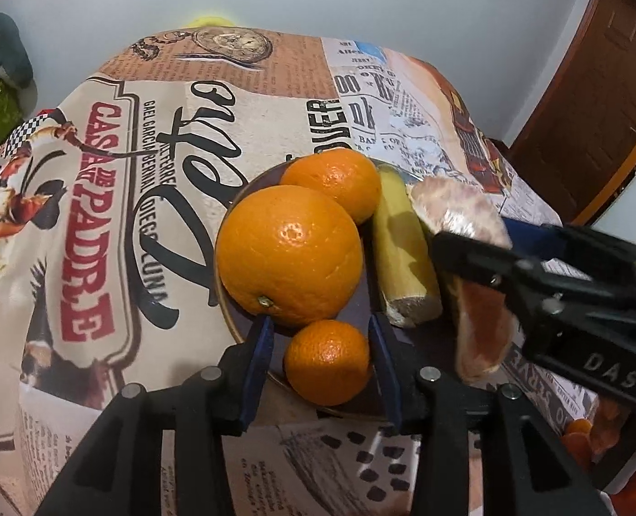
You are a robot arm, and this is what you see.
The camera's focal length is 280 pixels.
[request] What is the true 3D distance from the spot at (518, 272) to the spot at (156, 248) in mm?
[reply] 183 millimeters
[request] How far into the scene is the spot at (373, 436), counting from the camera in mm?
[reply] 123 millimeters
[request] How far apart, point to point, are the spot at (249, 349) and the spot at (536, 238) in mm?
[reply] 151 millimeters
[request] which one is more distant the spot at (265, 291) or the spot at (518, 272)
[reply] the spot at (265, 291)
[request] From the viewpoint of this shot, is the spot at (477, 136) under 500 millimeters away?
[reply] yes
